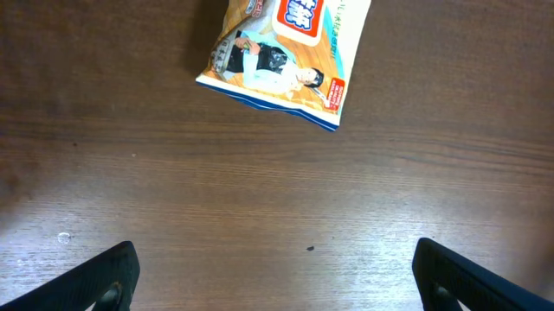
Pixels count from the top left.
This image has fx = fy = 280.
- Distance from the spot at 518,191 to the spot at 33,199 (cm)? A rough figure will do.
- 52 centimeters or so.
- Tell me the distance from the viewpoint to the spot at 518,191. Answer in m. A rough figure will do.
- Roughly 0.33 meters.
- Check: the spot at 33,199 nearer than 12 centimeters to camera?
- nope
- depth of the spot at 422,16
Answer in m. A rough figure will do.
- The camera is 0.27 meters from the spot at 422,16.
